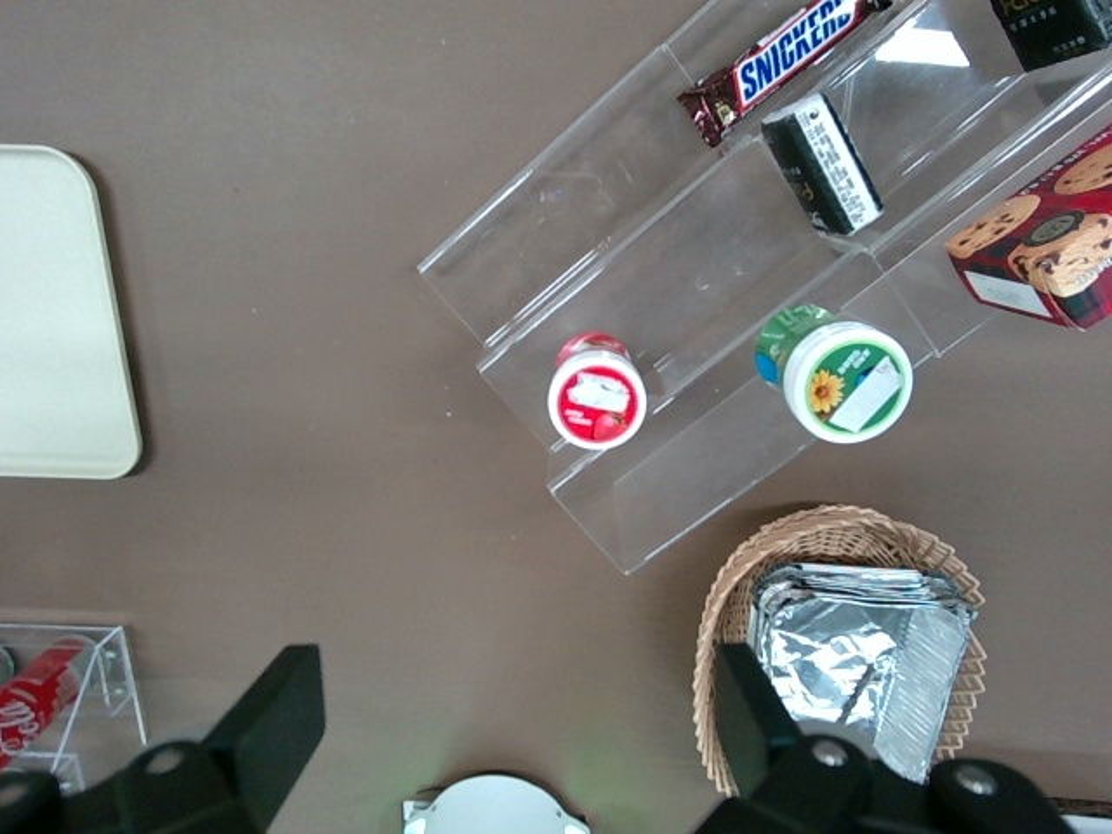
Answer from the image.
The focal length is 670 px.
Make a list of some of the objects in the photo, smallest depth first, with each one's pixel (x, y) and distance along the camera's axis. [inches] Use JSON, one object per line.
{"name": "red cookie box", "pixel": [1045, 252], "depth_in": 11.3}
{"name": "green and white jar", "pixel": [843, 381], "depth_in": 11.9}
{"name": "red and white jar", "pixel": [596, 400], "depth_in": 14.6}
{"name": "Crunch chocolate bar", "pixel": [734, 91], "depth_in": 17.1}
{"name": "clear acrylic display stand", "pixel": [629, 226], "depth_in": 20.0}
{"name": "wicker basket", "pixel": [827, 534], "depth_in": 21.5}
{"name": "silver foil package", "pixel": [876, 655], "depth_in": 21.7}
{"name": "white plastic tray", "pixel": [66, 402], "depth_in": 21.9}
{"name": "clear acrylic display stand", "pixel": [105, 728], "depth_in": 25.9}

